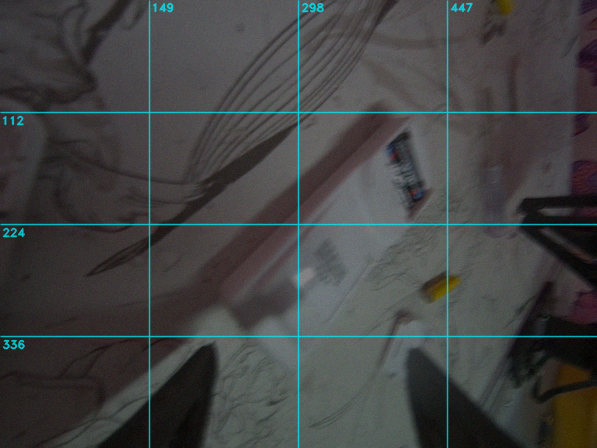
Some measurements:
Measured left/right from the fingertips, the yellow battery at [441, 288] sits 11 cm to the right.
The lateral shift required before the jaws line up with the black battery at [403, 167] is 6 cm to the right.
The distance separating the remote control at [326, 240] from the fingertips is 5 cm.
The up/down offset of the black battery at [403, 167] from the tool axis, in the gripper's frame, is 5 cm up.
